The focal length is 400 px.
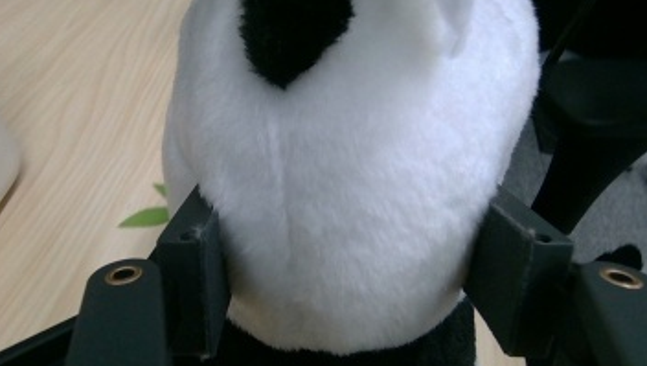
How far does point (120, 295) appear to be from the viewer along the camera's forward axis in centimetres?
6.2

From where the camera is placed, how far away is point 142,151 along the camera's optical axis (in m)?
0.310

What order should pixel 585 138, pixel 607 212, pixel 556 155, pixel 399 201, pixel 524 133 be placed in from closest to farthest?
pixel 399 201 < pixel 585 138 < pixel 556 155 < pixel 607 212 < pixel 524 133

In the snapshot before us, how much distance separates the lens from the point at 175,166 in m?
0.102

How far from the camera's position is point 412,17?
73 millimetres

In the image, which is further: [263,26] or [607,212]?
[607,212]

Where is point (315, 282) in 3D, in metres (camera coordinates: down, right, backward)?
(0.020, -0.002, -0.080)

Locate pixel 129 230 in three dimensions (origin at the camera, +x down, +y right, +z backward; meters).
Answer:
(0.033, -0.133, -0.269)

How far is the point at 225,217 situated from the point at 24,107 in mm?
337

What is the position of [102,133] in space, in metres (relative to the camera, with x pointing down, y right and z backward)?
(-0.040, -0.180, -0.315)

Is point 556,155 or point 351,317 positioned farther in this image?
point 556,155

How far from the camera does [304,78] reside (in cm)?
7.7

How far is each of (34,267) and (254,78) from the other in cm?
24.8

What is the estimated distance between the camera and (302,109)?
76 millimetres

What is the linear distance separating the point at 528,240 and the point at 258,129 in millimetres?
54

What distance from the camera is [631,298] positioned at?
0.209 feet

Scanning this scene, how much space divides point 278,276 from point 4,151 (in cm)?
26.9

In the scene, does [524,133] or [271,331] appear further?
[524,133]

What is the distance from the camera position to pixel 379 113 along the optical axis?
7.4cm

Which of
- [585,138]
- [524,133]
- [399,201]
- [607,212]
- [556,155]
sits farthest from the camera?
[524,133]

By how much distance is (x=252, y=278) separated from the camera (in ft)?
0.279

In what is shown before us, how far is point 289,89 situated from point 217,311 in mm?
46

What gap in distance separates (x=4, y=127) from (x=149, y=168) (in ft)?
0.311
